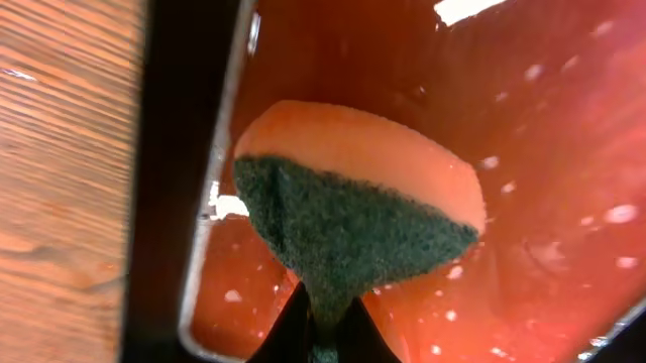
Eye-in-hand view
- point (87, 174) depth (from camera): 5.0 inches
- viewer distance to point (525, 86): 3.8 inches
- depth at point (400, 211): 3.2 inches
- farther from lens, point (579, 49) or point (28, 157): point (28, 157)
